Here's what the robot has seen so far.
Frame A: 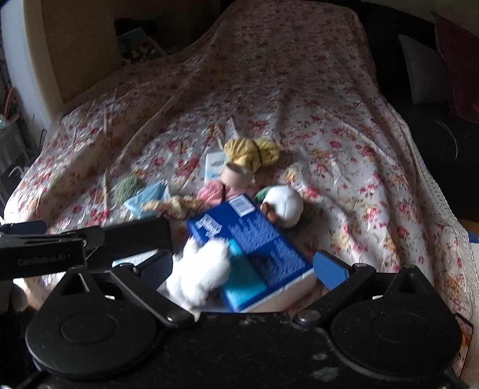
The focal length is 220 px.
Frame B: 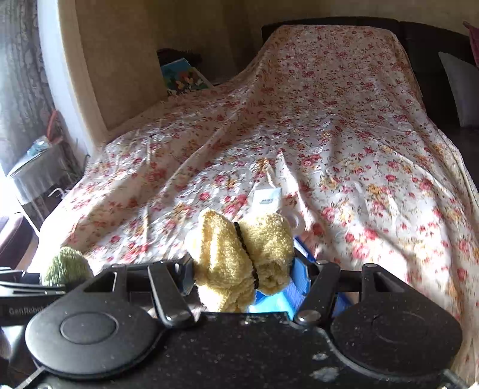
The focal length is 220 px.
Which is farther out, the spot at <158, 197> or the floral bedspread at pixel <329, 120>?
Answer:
The floral bedspread at pixel <329, 120>
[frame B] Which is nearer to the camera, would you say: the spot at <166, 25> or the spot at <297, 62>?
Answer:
The spot at <297, 62>
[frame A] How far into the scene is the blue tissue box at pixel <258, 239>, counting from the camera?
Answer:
Approximately 9.8 in
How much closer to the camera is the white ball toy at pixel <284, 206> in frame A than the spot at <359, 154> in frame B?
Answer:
6.9 in
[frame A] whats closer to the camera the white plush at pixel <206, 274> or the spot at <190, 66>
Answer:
The white plush at pixel <206, 274>
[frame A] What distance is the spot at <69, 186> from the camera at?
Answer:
Approximately 15.4 in
